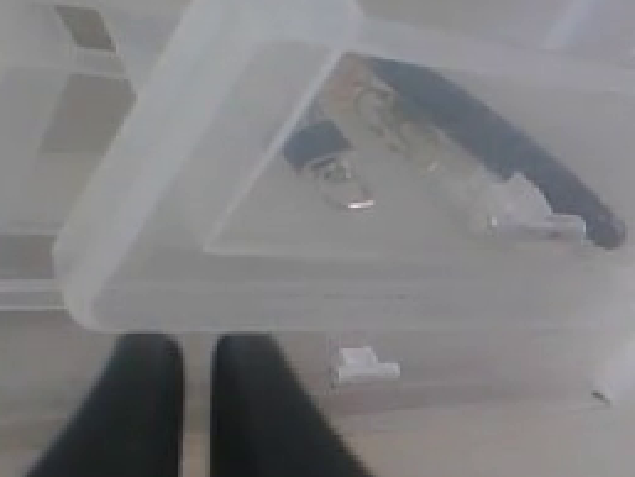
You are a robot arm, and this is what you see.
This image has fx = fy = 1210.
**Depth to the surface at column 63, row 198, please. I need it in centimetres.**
about 31.4 cm

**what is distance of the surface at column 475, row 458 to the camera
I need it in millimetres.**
about 479 mm

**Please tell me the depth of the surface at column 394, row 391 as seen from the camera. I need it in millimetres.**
about 465 mm

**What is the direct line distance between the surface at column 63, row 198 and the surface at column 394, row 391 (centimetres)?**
about 19.0 cm

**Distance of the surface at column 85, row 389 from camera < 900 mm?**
yes

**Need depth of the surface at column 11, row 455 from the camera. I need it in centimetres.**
about 37.5 cm

